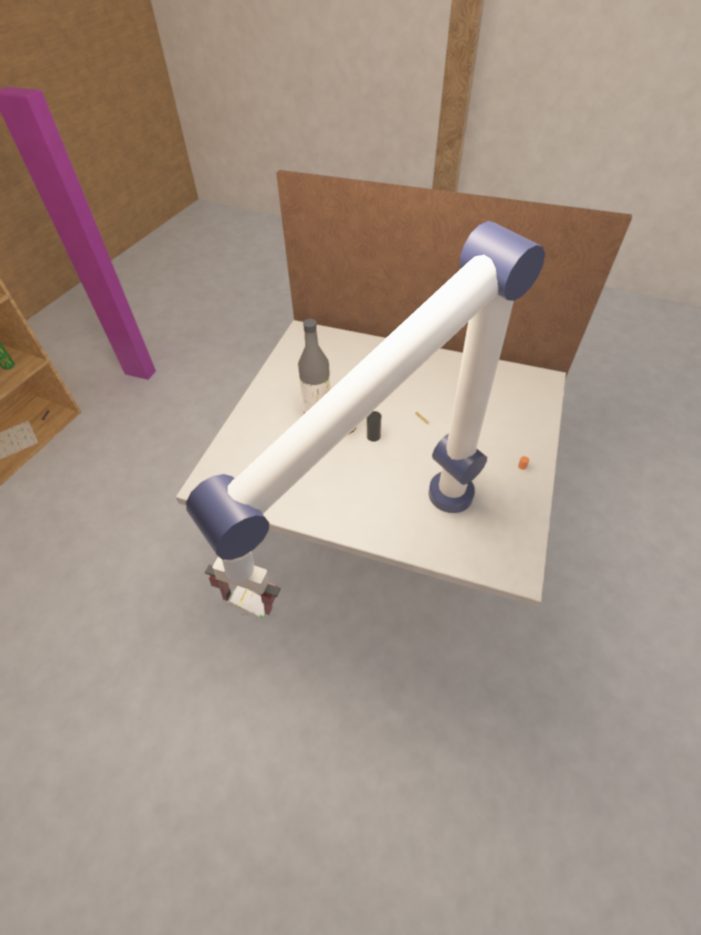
Point <526, 415> has a depth from the camera of 4.5 ft.
The bottle at <313, 368> has a depth from the camera of 3.9 ft.
The box at <246, 604> has a depth from the camera of 2.9 ft.
Point <93, 684> has a depth from the camera of 5.5 ft.
The cylinder at <373, 426> has a depth from the camera of 4.1 ft.
Point <21, 840> has a depth from the camera of 4.7 ft.
Point <143, 162> is at a depth of 11.0 ft.
